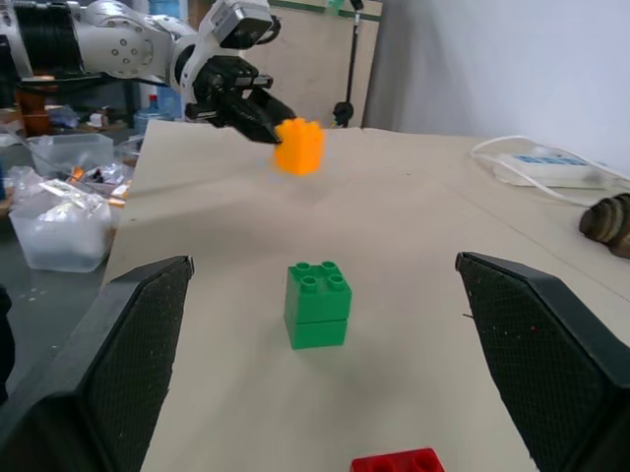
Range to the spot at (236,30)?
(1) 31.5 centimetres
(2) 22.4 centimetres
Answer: (1)
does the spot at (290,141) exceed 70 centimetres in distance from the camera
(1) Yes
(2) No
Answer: (2)
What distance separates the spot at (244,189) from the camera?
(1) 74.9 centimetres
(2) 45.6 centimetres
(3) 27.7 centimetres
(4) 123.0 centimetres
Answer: (2)
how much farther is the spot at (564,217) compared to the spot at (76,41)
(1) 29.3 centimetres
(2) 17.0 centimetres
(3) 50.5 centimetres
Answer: (2)
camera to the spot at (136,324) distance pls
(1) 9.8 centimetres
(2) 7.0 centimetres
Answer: (2)
